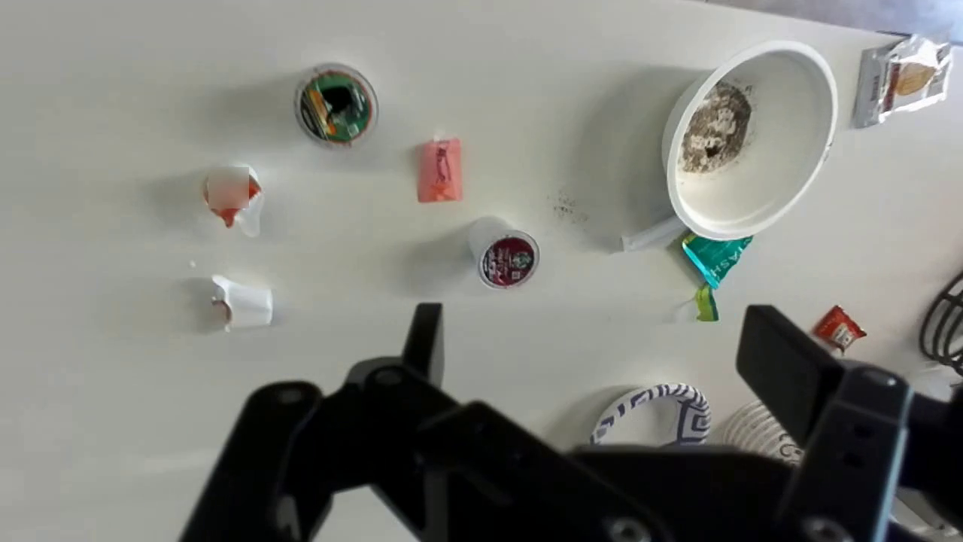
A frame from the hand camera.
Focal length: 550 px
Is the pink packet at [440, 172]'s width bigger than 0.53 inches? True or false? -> true
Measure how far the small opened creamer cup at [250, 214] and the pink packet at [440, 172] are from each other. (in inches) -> Roughly 5.1 inches.
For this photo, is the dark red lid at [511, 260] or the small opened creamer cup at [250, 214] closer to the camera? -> Should be the small opened creamer cup.
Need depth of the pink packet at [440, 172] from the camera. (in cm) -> It's about 39.4 centimetres away.
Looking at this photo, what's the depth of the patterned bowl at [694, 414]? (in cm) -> 59.6 centimetres, roughly.
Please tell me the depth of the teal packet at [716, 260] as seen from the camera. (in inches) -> Close to 20.7 inches.
